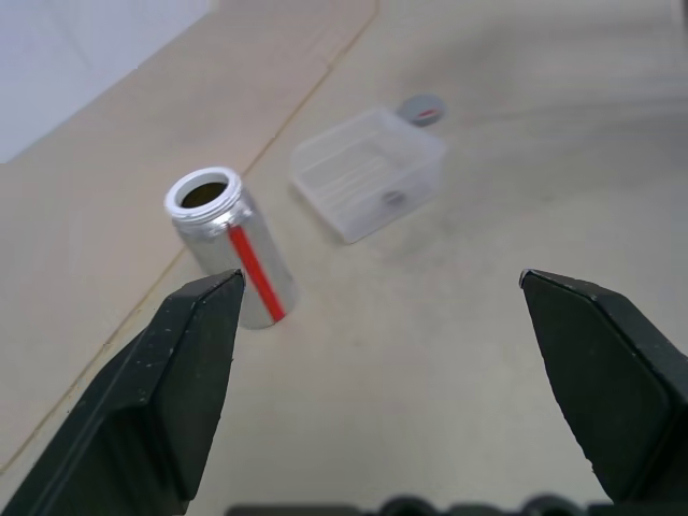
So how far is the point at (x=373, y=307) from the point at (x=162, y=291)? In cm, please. 15.5 cm
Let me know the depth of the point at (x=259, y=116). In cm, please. 44.4 cm
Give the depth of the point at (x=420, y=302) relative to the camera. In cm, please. 25.9 cm
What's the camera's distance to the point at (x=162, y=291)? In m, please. 0.306 m
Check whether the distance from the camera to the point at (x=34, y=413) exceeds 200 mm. yes
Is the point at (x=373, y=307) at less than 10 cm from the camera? no
